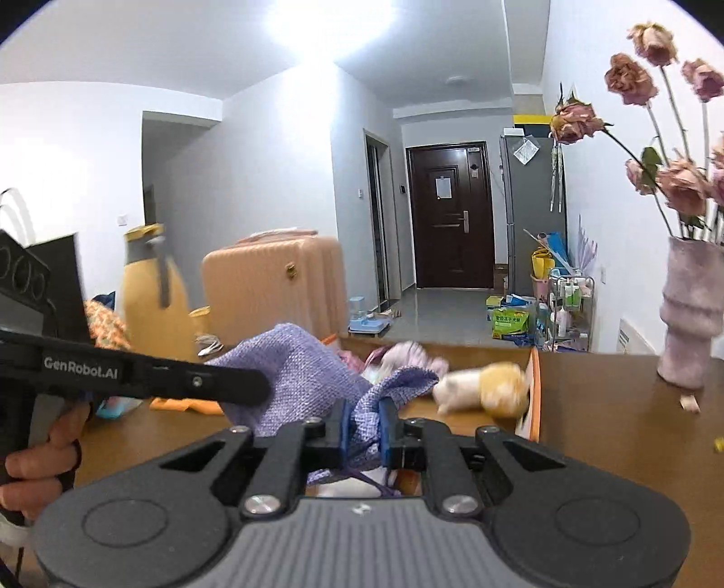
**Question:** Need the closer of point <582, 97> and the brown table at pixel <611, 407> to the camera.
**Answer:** the brown table at pixel <611, 407>

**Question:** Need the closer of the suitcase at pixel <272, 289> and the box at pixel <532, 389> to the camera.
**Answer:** the box

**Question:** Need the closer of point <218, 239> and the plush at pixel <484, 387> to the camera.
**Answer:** the plush at pixel <484, 387>

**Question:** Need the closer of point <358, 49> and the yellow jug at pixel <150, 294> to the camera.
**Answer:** the yellow jug at pixel <150, 294>

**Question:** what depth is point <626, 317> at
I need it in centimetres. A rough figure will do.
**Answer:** 113 cm

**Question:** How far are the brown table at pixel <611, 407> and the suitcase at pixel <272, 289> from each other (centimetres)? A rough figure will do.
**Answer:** 62 cm

